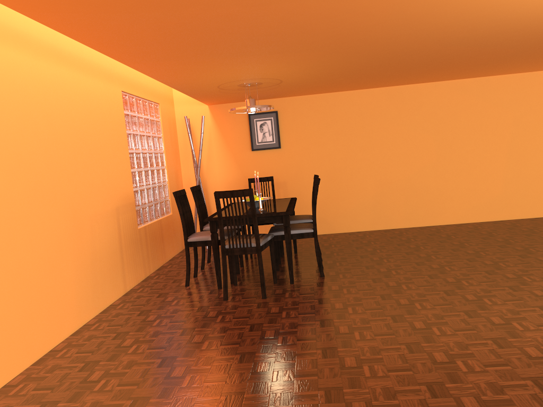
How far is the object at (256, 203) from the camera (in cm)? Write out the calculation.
Edge pixels: (241, 198), (272, 199)
Physical size ≈ 27.6 cm
Size in the image = √((272 − 241)² + (199 − 198)²) = 31 px
Focal length ≈ 470 px
Distance = focal length × physical size ÷ size in the image = 470 × 27.6 ÷ 31 = 418.5 cm
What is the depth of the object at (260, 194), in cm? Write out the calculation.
Edge pixels: (257, 171), (261, 212)
Physical size ≈ 34.3 cm
Size in the image = √((261 − 257)² + (212 − 171)²) = 41 px
Distance = focal length × physical size ÷ size in the image = 470 × 34.3 ÷ 41 = 393.2 cm
